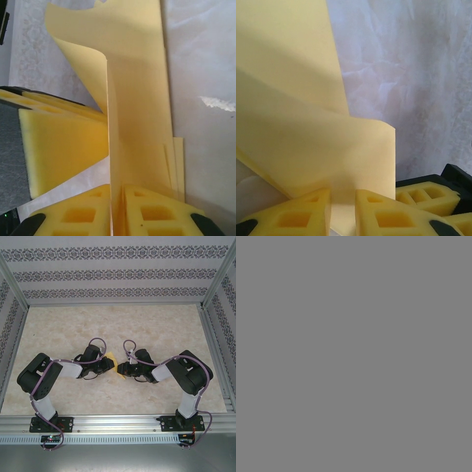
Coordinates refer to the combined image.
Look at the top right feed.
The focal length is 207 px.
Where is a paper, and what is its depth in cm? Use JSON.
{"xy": [282, 101], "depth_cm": 7.8}
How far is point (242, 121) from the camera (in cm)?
6.8
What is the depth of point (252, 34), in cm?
6.7
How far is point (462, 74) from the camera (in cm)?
26.1
